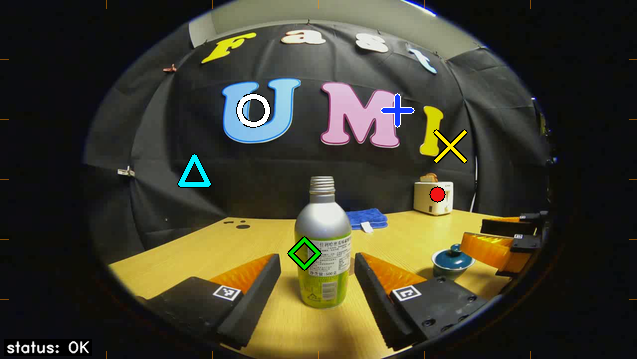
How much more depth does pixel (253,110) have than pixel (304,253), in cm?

That's about 38.3 centimetres.

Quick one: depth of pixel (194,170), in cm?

Pixel (194,170) sits about 53.2 centimetres away.

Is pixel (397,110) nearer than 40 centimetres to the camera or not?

no

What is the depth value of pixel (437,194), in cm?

Somewhere near 56.0 centimetres.

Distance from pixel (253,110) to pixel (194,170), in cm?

Looks like 38.4 centimetres.

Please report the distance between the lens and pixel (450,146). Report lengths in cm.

About 58.9 centimetres from the camera.

